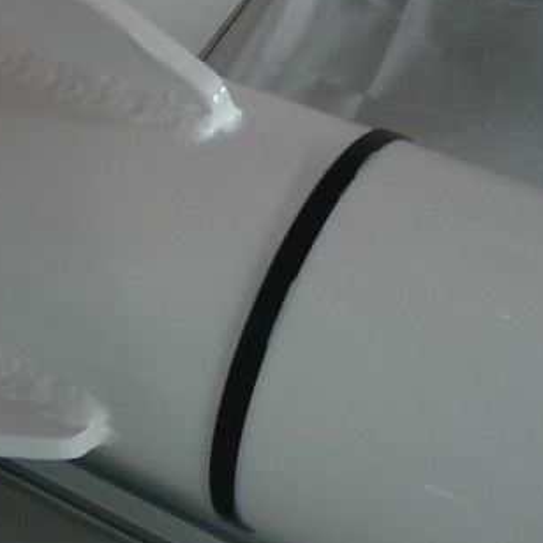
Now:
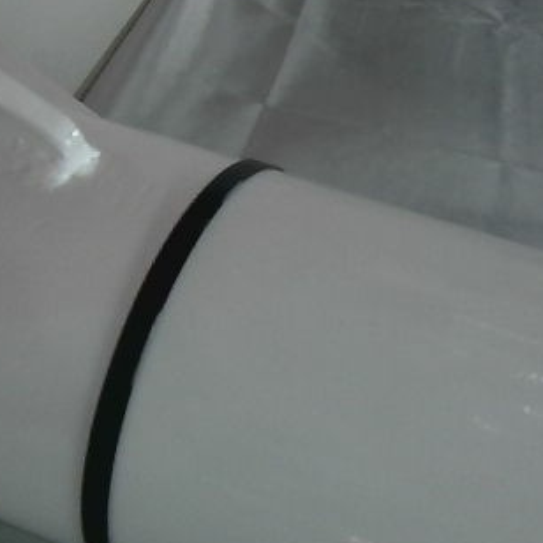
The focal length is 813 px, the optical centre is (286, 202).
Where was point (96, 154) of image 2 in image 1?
[239, 113]
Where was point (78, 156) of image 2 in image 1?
[223, 112]
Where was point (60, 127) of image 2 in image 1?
[210, 83]
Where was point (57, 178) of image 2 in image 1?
[203, 133]
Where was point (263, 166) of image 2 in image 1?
[396, 136]
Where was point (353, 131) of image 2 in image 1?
[454, 127]
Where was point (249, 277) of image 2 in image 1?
[388, 239]
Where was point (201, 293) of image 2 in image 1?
[341, 251]
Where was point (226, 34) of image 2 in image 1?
[330, 25]
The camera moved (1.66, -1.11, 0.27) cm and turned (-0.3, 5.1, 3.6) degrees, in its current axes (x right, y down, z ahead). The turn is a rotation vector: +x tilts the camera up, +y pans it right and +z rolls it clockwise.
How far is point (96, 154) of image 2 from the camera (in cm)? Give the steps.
Match in image 1: (239, 113)
Lens distortion: small
With the camera's turn undone = (239, 113) rotated by (0.3, -5.1, -3.6) degrees = (160, 113)
Disparity in x = 160 - 96 = 64 px
Pixels from centre = 160 - 286 = -126 px
Depth = (focal length * move right - pixels from centre * move ahead) / disparity = (813 * 1.66 - (-126) * 0.27) / 64 = (1349.58 - (-34.02)) / 64 = 1383.6 / 64 = 21.6 cm
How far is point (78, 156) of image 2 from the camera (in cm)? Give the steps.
Match in image 1: (223, 112)
Lens distortion: small
With the camera's turn undone = (223, 112) rotated by (0.3, -5.1, -3.6) degrees = (144, 113)
Disparity in x = 144 - 78 = 66 px
Pixels from centre = 144 - 286 = -142 px
Depth = (focal length * move right - pixels from centre * move ahead) / disparity = (813 * 1.66 - (-142) * 0.27) / 66 = (1349.58 - (-38.34)) / 66 = 1387.92 / 66 = 21.0 cm
